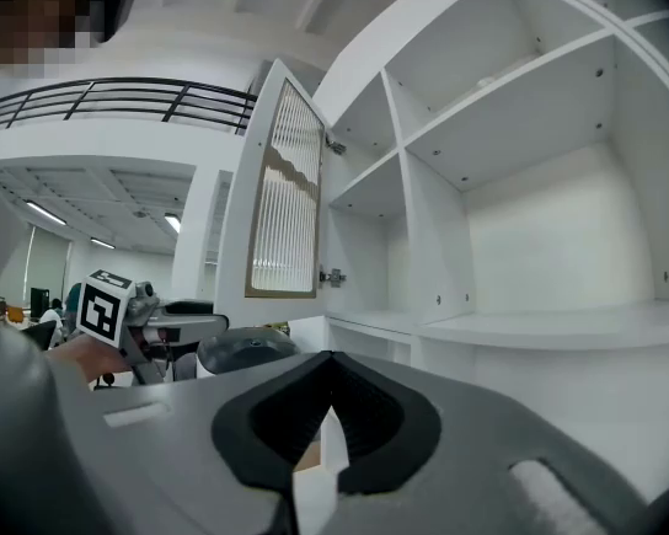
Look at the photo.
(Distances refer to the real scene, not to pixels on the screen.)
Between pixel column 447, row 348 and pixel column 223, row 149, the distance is 1943 millimetres.
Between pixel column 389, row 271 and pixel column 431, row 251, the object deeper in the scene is pixel column 389, row 271.
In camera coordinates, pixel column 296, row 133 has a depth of 406 millimetres.
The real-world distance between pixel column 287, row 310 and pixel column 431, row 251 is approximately 287 millimetres.
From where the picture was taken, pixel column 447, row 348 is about 277 millimetres away.
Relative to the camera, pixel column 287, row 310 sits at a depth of 364 millimetres.
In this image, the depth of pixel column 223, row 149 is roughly 1310 millimetres.
